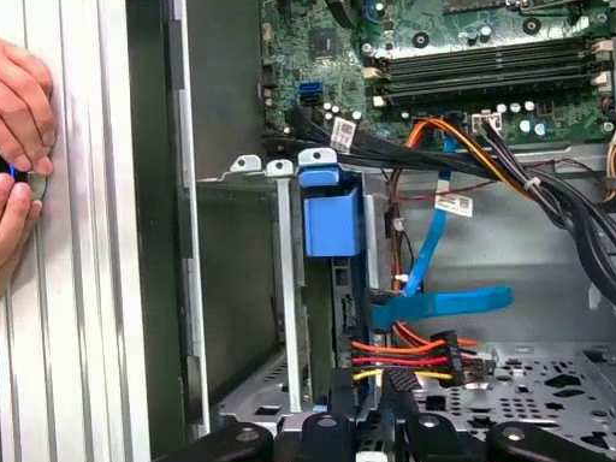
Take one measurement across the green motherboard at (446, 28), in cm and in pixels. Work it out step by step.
Physical span: about 24.6 cm
Endpoints: (262, 28), (612, 28)
Apparent span = 612 - 262 = 350 px
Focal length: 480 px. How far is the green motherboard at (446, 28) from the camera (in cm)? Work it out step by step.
Depth = focal length * physical span / apparent span = 480 * 24.6 / 350 = 33.7 cm
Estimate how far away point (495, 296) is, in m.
0.183
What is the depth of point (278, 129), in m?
0.363
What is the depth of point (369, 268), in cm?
22.0
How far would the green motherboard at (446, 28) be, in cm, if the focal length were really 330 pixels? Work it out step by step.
Depth = focal length * physical span / apparent span = 330 * 24.6 / 350 = 23.2 cm
